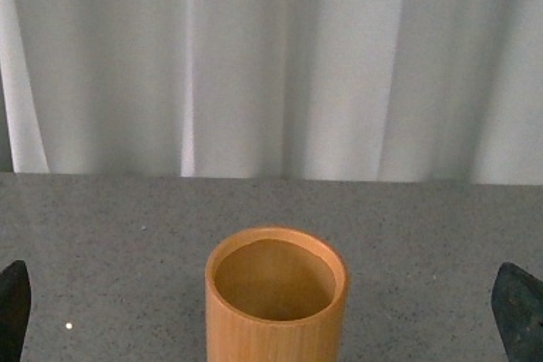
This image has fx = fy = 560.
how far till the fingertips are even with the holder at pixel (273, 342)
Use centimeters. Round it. Approx. 13 cm.
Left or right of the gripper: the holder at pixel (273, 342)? Right, I think.
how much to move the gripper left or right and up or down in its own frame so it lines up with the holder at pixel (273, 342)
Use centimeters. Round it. Shift 3 cm to the right and 17 cm down.
